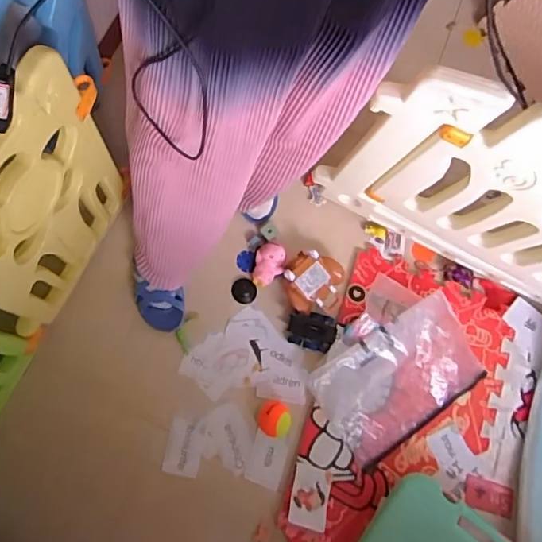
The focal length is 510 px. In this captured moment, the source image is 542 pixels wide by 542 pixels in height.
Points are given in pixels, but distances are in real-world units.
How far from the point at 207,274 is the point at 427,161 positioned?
20.59 inches

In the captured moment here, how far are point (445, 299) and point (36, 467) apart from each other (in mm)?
914

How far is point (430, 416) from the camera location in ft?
3.826

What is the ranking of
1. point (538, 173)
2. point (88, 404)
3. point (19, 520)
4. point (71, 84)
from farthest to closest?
1. point (88, 404)
2. point (19, 520)
3. point (538, 173)
4. point (71, 84)

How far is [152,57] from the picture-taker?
1.907 ft

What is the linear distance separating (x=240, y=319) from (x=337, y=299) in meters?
0.217

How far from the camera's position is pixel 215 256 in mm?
1163

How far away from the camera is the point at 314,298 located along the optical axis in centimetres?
114.3

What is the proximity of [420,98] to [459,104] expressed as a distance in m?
0.052

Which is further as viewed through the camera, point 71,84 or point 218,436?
point 218,436

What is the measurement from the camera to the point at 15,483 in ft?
3.310

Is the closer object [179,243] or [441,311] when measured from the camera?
[179,243]

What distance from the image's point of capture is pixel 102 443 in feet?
3.519

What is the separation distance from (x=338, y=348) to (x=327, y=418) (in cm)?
13.8

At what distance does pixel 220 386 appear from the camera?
111.9 centimetres

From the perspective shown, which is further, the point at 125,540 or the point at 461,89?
the point at 125,540

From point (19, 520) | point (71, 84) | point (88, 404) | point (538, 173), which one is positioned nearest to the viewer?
point (71, 84)

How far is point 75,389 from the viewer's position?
109.3 centimetres

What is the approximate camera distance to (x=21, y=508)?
99.6 cm

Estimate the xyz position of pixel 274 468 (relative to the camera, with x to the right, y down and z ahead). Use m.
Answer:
(-0.007, 0.373, 1.096)

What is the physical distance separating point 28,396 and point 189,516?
1.324 ft

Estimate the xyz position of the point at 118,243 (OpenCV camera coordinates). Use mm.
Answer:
(-363, -69, 1158)

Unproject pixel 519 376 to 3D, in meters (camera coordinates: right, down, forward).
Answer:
(0.503, 0.199, 1.215)
